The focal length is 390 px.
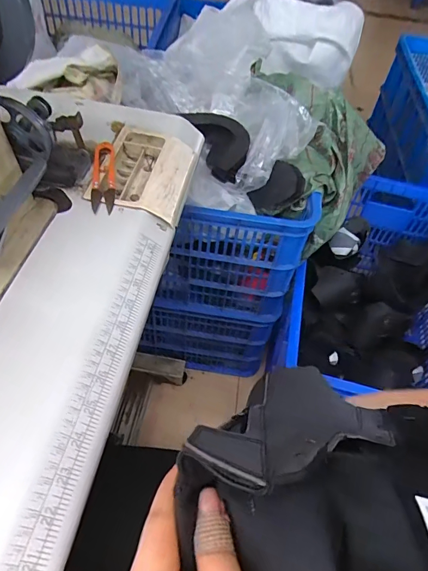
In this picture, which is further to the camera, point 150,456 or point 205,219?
point 205,219

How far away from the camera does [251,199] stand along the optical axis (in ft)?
2.240

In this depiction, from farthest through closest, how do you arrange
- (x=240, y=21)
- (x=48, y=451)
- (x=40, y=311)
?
(x=240, y=21) > (x=40, y=311) > (x=48, y=451)

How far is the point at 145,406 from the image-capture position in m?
0.984

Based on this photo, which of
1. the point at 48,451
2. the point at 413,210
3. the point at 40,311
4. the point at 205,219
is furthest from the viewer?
the point at 413,210

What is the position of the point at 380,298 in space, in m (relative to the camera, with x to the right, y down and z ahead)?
(0.429, 0.033, 1.000)

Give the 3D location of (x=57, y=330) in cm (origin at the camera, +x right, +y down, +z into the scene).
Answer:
(-13.5, 3.9, 33.5)

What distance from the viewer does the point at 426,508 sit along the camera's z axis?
203mm

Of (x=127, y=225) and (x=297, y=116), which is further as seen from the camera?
(x=297, y=116)

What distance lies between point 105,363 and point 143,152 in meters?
0.288

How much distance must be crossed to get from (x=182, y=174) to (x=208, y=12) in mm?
549

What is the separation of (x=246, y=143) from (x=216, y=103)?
156 millimetres

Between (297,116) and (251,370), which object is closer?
(297,116)

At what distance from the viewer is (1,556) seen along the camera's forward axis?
24.0cm

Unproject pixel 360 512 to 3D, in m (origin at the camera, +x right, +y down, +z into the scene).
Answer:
(0.081, 0.127, 0.216)

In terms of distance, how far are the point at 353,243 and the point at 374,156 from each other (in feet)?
0.908

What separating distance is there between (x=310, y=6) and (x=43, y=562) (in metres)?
1.101

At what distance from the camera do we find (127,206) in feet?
1.426

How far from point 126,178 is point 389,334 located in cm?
82.8

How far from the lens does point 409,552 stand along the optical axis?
0.693 ft

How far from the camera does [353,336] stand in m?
1.048

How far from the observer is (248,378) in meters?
1.061

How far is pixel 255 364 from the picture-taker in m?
1.031
